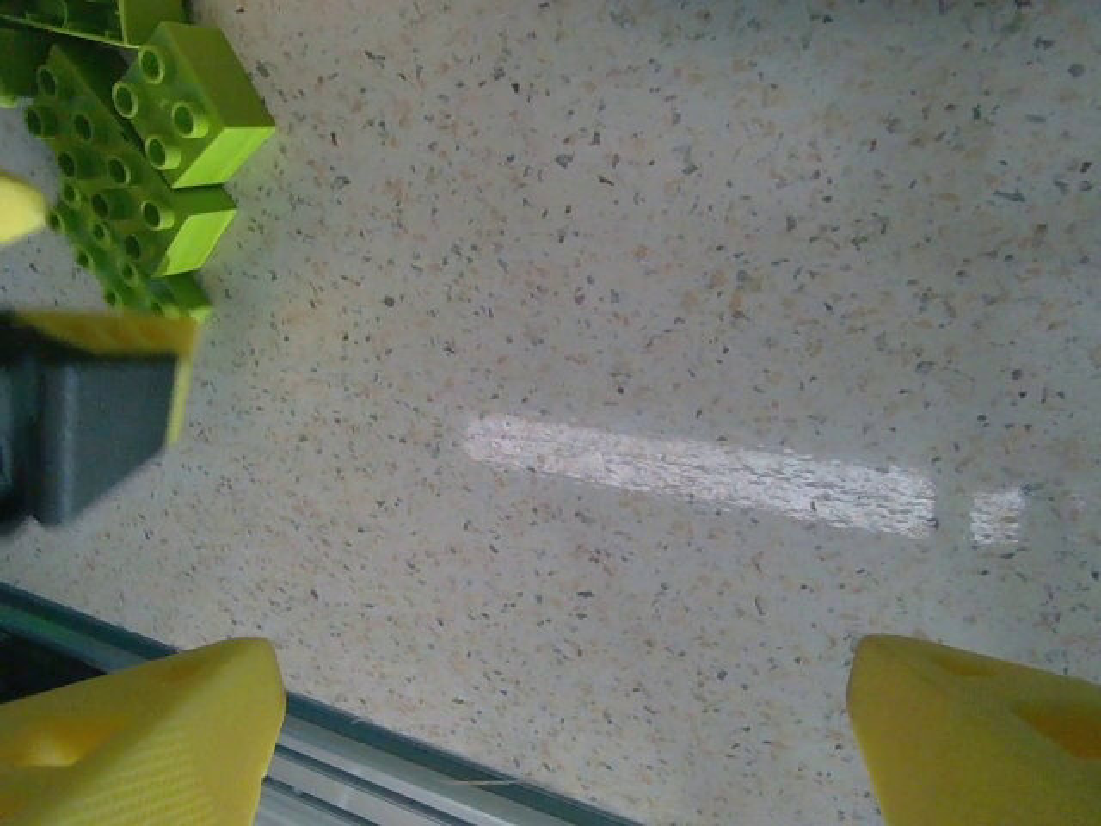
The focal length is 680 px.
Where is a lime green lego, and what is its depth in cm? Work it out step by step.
Pixel: (190, 98)
Edge pixels: (141, 136), (244, 69)
Span in pixels = sqrt((244 - 141)^2 + (136 - 69)^2) = 123 px
True span: about 3.6 cm
Distance from the camera = focal length * true span / span in pixels = 680 * 3.6 / 123 = 19.9 cm
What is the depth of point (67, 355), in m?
0.16
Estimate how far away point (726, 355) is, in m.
0.17
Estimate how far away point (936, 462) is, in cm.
15.8
